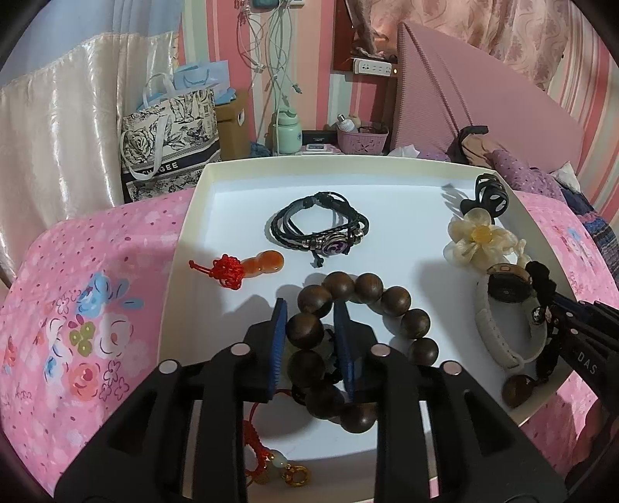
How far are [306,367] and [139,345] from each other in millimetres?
114

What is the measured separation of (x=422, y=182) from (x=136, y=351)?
29.7 centimetres

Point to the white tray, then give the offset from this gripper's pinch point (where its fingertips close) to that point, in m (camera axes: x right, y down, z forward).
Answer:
(231,174), offset (-0.069, -0.100, 0.070)

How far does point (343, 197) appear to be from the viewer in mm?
197

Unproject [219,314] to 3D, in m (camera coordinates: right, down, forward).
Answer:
(-0.058, 0.043, 0.143)

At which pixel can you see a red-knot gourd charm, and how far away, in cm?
[247, 266], 15.6 cm

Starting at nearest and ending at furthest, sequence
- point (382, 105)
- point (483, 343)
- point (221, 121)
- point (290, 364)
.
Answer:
1. point (290, 364)
2. point (483, 343)
3. point (221, 121)
4. point (382, 105)

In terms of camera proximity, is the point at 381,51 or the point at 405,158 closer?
the point at 405,158

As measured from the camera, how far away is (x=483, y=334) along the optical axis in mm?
130

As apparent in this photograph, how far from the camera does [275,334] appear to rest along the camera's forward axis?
0.298ft

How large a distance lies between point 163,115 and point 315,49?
1.938 feet

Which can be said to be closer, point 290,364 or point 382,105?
point 290,364

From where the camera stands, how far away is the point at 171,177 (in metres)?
0.490

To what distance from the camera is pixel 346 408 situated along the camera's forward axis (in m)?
0.097

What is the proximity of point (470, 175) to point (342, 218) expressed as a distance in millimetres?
177

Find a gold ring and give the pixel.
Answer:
[288, 477]

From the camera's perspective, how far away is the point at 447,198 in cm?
22.6

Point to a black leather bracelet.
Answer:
(320, 228)

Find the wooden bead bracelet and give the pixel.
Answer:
[387, 298]

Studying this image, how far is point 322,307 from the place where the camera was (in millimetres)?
127

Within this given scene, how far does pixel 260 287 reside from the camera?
156 millimetres

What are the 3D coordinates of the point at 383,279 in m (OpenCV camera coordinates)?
(0.053, 0.023, 0.163)
